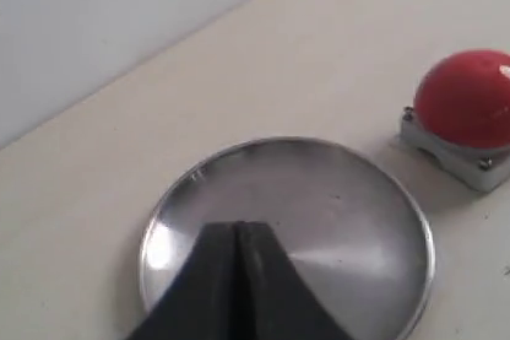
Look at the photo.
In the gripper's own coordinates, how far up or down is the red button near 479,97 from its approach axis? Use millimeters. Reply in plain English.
The TCP, moving up or down in the gripper's own frame to center on the red button near 479,97, needs to go 69 millimeters down.

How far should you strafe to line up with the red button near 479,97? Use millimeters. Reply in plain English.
The horizontal offset in the image from the tool tip to the red button near 479,97 is 167 millimeters to the right.

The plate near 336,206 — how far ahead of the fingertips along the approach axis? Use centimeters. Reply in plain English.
Projected onto the approach axis, the distance from the fingertips to the plate near 336,206 comes to 29.1 centimeters.

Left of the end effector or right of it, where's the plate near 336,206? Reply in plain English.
Horizontally, the plate near 336,206 is offset from the gripper to the right.

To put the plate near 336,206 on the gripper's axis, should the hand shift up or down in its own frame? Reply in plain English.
In the gripper frame, pointing straight at the plate near 336,206 requires the gripper to move down.

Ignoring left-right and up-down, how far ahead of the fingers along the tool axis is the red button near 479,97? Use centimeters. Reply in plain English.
The axial distance from the jaws to the red button near 479,97 is 29.1 centimeters.

